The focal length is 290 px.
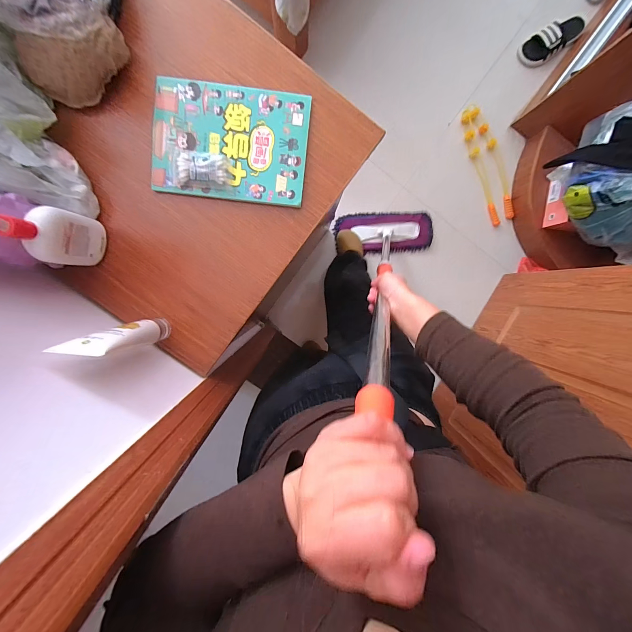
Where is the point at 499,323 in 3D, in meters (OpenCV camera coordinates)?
(0.705, 0.027, 1.120)

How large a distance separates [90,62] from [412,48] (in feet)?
4.560

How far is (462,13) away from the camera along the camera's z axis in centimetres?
122.5

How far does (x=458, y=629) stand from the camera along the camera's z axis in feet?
0.480

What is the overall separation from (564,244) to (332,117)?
46.42 inches

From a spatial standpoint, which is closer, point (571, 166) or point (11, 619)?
point (11, 619)

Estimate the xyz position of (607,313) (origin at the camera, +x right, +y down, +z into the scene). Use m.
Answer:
(0.773, -0.007, 0.774)

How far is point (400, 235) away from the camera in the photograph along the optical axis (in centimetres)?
124.2

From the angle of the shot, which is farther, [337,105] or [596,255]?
[596,255]

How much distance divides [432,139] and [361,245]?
0.560 m

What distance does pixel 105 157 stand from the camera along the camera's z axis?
467mm

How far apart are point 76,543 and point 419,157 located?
148.4 centimetres

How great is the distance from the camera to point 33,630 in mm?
149

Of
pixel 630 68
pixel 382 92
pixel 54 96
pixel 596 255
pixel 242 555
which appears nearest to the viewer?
pixel 242 555

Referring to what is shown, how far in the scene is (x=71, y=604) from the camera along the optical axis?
0.546 ft

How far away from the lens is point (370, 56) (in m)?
1.306

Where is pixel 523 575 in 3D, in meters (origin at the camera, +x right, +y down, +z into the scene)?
(0.109, 0.136, 0.153)

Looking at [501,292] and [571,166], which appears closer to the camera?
[571,166]

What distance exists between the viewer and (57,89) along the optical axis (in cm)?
42.3

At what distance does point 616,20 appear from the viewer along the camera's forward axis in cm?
109.5

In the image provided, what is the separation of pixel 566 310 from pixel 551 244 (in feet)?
1.359

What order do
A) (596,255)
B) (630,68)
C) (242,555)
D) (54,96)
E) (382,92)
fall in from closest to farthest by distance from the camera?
(242,555)
(54,96)
(630,68)
(596,255)
(382,92)

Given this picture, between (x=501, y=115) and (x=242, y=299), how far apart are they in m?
1.429
